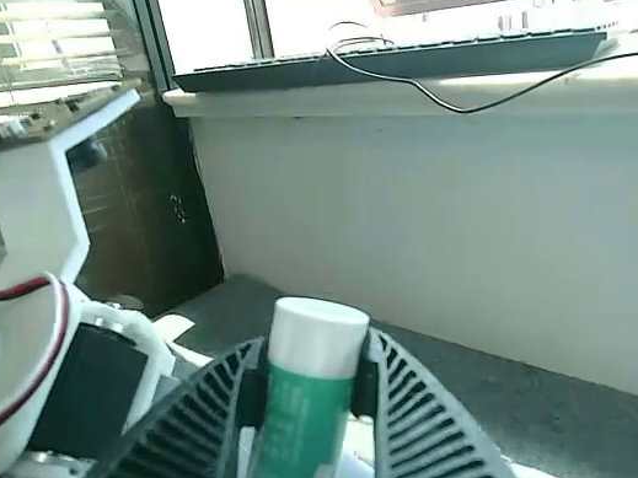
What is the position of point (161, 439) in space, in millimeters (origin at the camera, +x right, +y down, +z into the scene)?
(-25, 32, 90)

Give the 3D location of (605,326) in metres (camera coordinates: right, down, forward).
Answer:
(0.235, 0.072, 0.448)

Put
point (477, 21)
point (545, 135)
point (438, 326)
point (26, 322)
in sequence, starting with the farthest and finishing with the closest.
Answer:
1. point (477, 21)
2. point (438, 326)
3. point (545, 135)
4. point (26, 322)

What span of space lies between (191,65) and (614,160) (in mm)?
513

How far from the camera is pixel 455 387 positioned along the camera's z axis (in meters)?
0.50

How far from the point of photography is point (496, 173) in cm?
45.8

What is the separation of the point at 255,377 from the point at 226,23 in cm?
70.9

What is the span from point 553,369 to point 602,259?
12.4 cm

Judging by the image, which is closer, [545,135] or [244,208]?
[545,135]

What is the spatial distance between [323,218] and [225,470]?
0.54m

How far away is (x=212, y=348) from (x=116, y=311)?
495 mm

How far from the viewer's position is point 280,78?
52.9 centimetres

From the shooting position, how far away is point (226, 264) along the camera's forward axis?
798 millimetres

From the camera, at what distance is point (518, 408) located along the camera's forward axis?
462mm

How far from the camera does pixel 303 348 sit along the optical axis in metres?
0.11

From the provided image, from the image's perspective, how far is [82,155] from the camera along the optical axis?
0.17m

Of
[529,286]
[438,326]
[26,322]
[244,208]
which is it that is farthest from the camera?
[244,208]

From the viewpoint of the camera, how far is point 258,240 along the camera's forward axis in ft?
2.37

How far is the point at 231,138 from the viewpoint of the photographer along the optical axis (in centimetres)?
67.2

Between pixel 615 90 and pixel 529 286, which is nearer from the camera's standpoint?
pixel 615 90

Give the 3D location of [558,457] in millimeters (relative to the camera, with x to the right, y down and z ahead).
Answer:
(178, 163, 406)

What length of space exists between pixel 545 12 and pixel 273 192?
0.48 m

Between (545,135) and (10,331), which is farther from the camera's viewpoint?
(545,135)
